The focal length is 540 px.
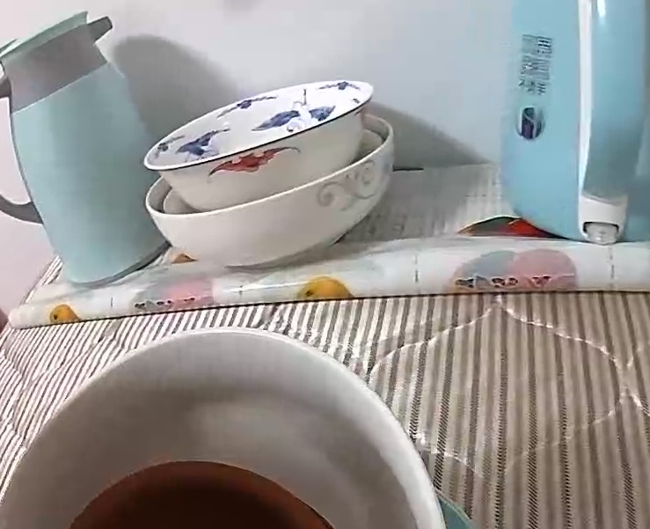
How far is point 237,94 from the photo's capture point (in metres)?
0.51

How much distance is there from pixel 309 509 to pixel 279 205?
0.25 metres

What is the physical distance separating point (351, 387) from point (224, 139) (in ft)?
1.33

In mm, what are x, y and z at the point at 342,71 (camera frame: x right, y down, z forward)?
(9, -178, 477)

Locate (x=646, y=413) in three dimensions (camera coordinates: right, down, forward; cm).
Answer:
(17.0, 7.2, 24.2)

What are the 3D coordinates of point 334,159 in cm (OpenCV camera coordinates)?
(0.5, -7.3, 37.5)

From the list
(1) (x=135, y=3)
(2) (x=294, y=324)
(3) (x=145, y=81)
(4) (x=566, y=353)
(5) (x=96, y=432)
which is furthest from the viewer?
(3) (x=145, y=81)

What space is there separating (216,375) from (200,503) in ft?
0.12

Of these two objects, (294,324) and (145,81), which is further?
(145,81)

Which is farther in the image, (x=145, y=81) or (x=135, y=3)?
(x=145, y=81)

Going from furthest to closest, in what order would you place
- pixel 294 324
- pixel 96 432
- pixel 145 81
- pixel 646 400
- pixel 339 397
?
1. pixel 145 81
2. pixel 294 324
3. pixel 646 400
4. pixel 96 432
5. pixel 339 397

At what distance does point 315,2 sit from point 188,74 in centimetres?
13.9

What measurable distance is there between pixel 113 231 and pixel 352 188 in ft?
0.75

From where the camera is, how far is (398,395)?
29.4 cm

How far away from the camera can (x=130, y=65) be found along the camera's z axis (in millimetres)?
504

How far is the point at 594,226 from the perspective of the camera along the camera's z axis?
32.2 centimetres

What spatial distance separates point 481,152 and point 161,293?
1.008 feet

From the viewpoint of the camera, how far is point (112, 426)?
14.0 cm

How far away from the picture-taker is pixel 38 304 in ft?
1.52

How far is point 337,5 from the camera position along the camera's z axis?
44.2cm

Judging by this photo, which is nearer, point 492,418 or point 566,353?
point 492,418

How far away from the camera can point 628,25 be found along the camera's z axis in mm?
227

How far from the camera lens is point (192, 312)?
1.340 feet
